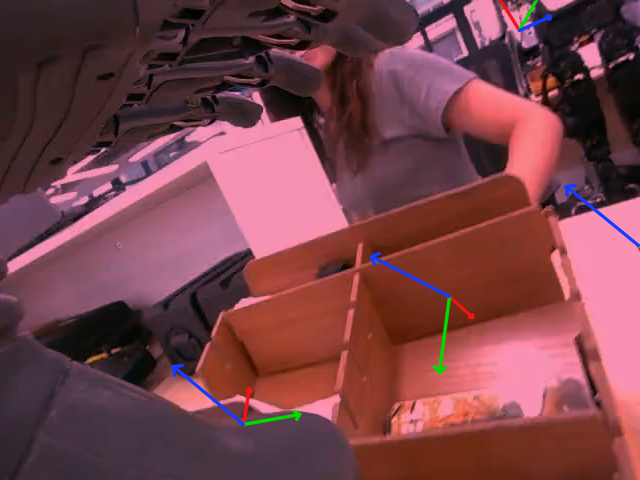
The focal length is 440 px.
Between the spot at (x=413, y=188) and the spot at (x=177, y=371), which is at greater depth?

The spot at (x=413, y=188) lies farther out.

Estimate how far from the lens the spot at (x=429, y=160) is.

Maybe 0.725 metres.

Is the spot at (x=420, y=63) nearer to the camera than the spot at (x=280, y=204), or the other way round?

The spot at (x=280, y=204) is closer to the camera.

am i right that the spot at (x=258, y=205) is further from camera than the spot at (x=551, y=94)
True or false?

false

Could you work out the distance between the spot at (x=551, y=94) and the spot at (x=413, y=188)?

approx 0.826 metres

